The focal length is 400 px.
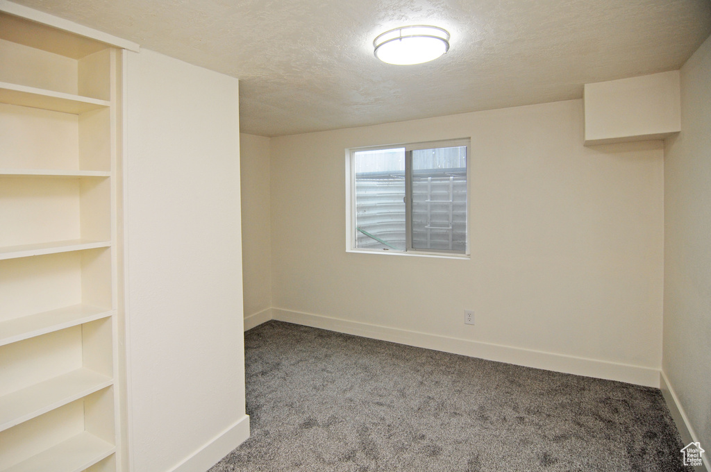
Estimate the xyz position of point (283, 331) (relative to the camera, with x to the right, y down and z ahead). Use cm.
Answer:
(-78, 104, 432)

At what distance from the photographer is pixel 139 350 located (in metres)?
1.87

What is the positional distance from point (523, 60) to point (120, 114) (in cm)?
206

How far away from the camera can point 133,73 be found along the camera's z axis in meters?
1.82

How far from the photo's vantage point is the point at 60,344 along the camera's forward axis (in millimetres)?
1887

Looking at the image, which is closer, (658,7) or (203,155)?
(658,7)

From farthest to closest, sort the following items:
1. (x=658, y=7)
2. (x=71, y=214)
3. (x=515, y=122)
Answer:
(x=515, y=122)
(x=71, y=214)
(x=658, y=7)

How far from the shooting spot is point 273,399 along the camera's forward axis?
2861 mm

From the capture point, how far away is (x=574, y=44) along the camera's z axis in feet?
6.46

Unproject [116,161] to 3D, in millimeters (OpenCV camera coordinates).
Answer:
(-1080, -338, 1792)

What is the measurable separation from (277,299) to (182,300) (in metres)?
2.69

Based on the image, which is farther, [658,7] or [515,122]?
[515,122]

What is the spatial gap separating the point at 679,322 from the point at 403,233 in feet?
7.52

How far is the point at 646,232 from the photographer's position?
2.90 m

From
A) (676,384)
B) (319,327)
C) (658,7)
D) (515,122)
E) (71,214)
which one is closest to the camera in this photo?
(658,7)

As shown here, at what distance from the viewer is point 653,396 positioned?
2.78 meters

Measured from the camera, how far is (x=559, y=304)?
3217 millimetres

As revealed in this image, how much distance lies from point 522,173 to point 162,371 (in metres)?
2.96

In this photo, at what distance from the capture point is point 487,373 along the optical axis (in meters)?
3.22

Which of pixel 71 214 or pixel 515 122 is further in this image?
pixel 515 122

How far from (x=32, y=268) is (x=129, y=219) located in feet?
1.61

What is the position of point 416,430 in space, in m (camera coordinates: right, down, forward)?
(0.38, 1.21, 2.46)

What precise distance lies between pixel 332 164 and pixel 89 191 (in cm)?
262
